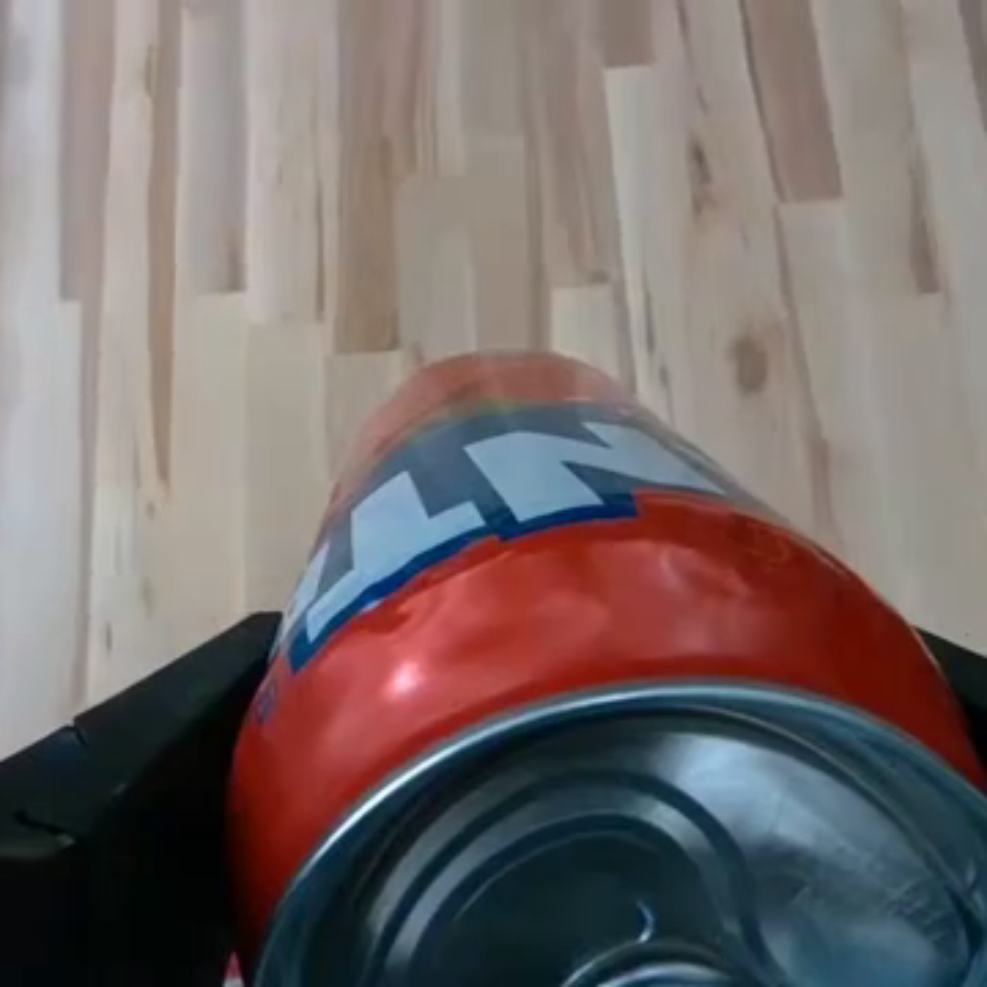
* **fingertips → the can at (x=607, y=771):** 5.2 centimetres
